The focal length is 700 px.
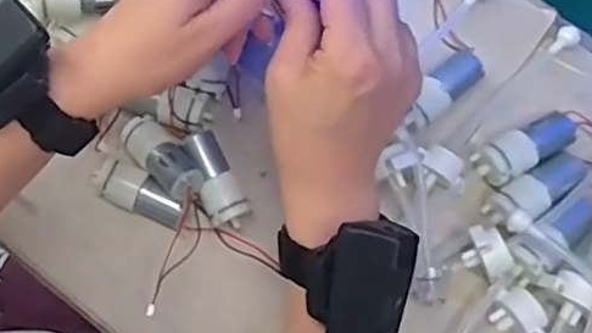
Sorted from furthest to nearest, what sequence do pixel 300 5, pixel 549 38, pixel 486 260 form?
pixel 549 38, pixel 486 260, pixel 300 5

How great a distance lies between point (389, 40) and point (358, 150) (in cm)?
5.3

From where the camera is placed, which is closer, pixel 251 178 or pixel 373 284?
pixel 373 284

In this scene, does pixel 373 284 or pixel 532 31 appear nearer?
pixel 373 284

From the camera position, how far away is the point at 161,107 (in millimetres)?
437

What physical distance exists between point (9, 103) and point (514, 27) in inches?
13.04

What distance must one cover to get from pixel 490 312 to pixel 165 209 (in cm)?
20.7

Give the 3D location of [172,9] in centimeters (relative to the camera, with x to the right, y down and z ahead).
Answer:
(-6.0, -7.6, 33.0)

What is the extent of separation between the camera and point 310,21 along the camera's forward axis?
0.345 metres

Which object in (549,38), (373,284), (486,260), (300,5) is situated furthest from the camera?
(549,38)

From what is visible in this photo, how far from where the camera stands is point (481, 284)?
0.444 meters

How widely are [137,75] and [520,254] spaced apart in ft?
0.814

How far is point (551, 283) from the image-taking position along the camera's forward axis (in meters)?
0.418

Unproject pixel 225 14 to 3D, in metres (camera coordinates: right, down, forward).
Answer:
(-0.035, -0.076, 0.341)

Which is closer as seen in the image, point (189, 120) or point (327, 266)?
point (327, 266)

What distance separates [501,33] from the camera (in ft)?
1.571

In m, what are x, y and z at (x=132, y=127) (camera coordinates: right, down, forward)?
(-0.103, -0.024, 0.429)

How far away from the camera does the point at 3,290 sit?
53.2 centimetres

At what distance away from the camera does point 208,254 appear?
43.6 centimetres

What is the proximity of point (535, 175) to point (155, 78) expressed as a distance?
9.72 inches

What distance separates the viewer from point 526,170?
1.467 feet

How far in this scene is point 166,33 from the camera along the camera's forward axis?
0.331 m

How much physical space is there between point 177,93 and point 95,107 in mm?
99
